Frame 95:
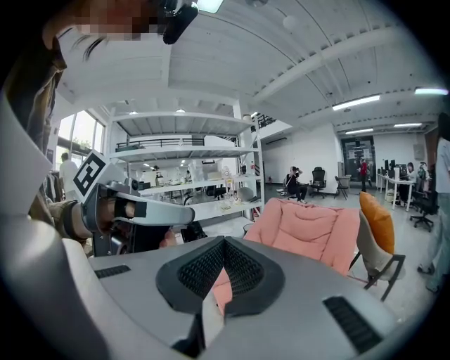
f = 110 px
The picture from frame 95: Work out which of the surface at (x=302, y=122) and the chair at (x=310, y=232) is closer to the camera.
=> Going with the chair at (x=310, y=232).
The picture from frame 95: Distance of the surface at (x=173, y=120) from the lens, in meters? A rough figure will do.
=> The surface at (x=173, y=120) sits about 1.1 m away.
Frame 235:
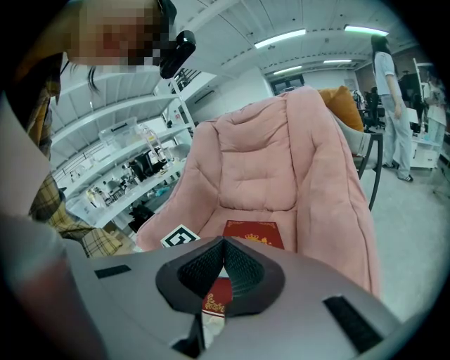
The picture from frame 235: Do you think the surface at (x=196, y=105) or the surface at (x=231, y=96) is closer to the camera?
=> That's the surface at (x=231, y=96).
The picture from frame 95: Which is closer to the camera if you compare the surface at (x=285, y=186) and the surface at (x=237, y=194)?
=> Looks like the surface at (x=237, y=194).
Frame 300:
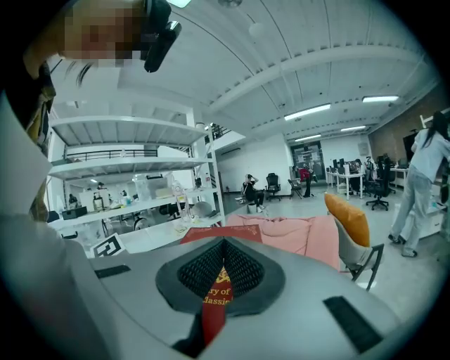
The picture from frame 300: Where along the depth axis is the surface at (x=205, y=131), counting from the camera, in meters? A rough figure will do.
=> Depth: 1.4 m.
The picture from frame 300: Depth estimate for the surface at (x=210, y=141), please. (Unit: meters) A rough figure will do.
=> It's roughly 1.5 m from the lens.
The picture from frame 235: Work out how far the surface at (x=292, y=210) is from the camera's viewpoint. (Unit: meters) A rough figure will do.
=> It's 0.4 m away.
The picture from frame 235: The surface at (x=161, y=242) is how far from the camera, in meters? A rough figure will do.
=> 0.2 m, roughly.
